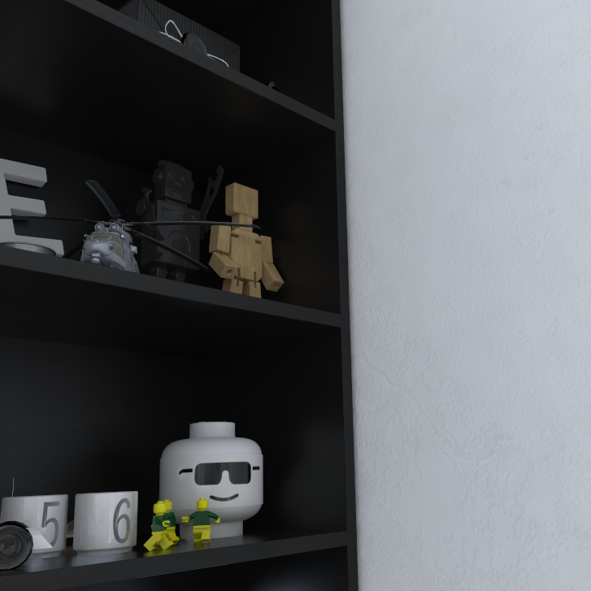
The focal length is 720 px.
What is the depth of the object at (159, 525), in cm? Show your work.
Opposite edges: (162, 500), (162, 549)
True span ≈ 5.6 cm
Apparent span = 549 − 500 = 49 px
Depth = focal length × true span / apparent span = 720 × 5.6 / 49 = 82.3 cm
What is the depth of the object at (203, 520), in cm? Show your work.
Opposite edges: (201, 498), (208, 542)
True span ≈ 5.6 cm
Apparent span = √((208 − 201)² + (542 − 498)²) = 45 px
Depth = focal length × true span / apparent span = 720 × 5.6 / 45 = 89.6 cm
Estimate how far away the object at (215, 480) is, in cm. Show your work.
Opposite edges: (211, 421), (211, 538)
True span ≈ 16.4 cm
Apparent span = 538 − 421 = 117 px
Depth = focal length × true span / apparent span = 720 × 16.4 / 117 = 100.9 cm
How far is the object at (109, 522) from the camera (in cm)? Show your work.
Opposite edges: (73, 522), (137, 522)
True span ≈ 7.3 cm
Apparent span = 137 − 73 = 64 px
Depth = focal length × true span / apparent span = 720 × 7.3 / 64 = 82.1 cm
